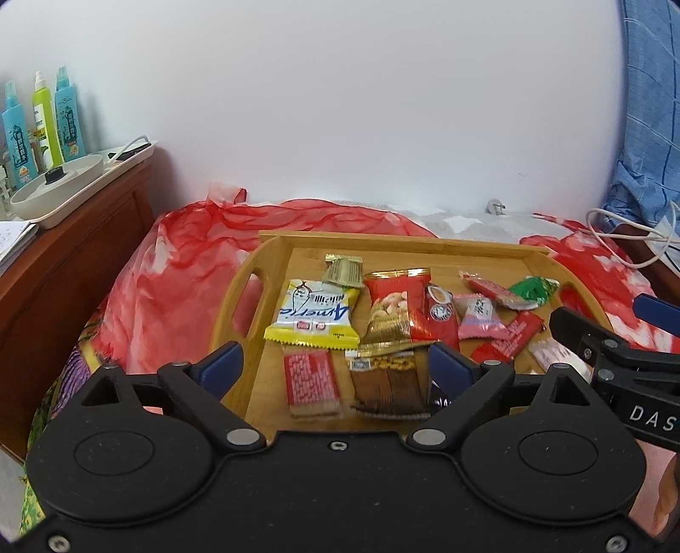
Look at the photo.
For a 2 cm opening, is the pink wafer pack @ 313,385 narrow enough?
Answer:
Nope
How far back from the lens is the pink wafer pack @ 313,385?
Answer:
About 0.212 m
